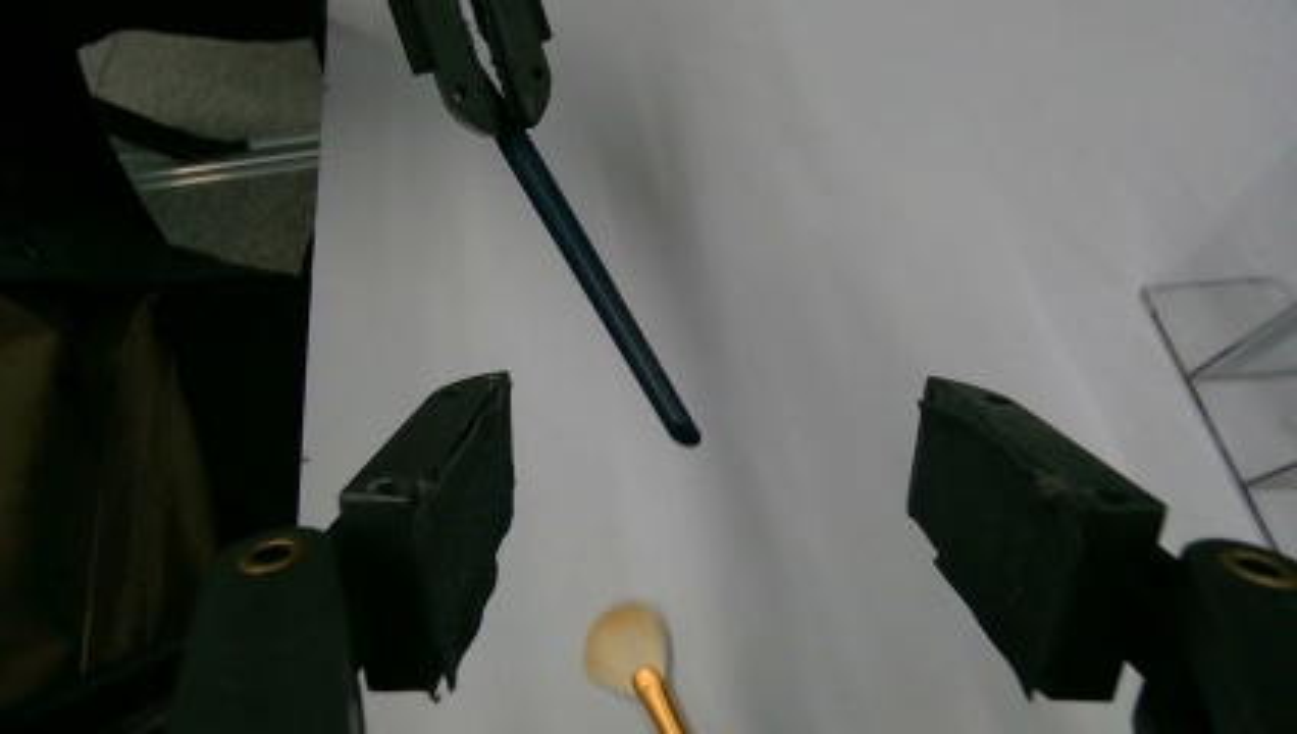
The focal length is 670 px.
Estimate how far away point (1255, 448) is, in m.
0.223
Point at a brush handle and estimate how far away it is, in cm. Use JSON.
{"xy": [650, 686], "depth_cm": 19.3}
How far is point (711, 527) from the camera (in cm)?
22.4
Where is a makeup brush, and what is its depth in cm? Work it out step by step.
Position in the image: (628, 634)
Opposite edges: (594, 679), (666, 665)
Apparent size = √((666 - 594)² + (679 - 665)²) = 73 px
Real size ≈ 2.2 cm
Depth = focal length · real size / apparent size = 670 · 2.2 / 73 = 20.2 cm
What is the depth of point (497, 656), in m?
0.207
